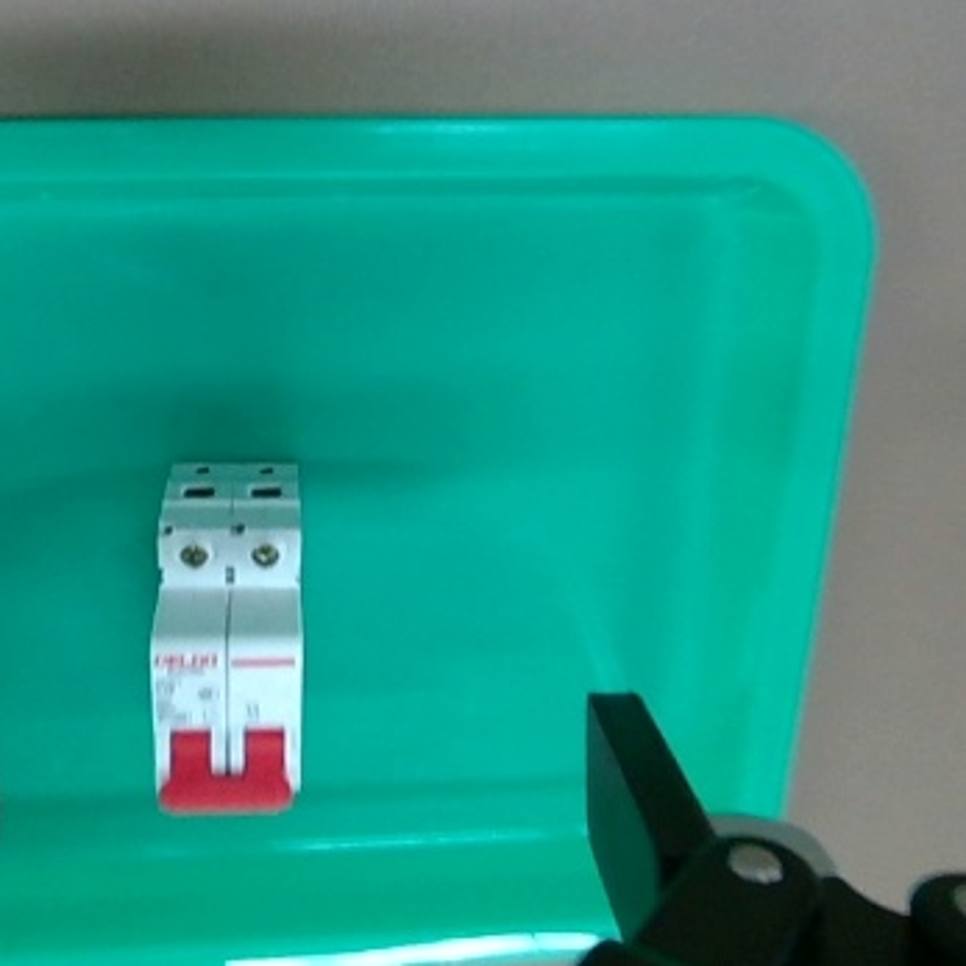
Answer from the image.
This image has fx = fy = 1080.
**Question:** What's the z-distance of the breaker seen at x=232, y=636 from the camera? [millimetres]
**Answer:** Looks like 252mm.

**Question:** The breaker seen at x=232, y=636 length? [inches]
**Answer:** About 3.5in.

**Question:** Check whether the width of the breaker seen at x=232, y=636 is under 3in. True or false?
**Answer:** True

